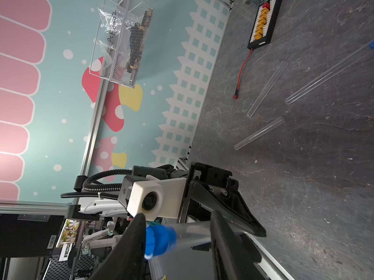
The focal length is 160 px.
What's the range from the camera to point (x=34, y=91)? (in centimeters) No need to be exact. 52 centimeters
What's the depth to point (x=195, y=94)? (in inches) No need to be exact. 30 inches
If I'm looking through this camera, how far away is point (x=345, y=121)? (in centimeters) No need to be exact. 29 centimeters
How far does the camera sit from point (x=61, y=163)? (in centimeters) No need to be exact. 60 centimeters
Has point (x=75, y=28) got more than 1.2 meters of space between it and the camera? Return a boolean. false
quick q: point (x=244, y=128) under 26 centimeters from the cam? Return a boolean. false
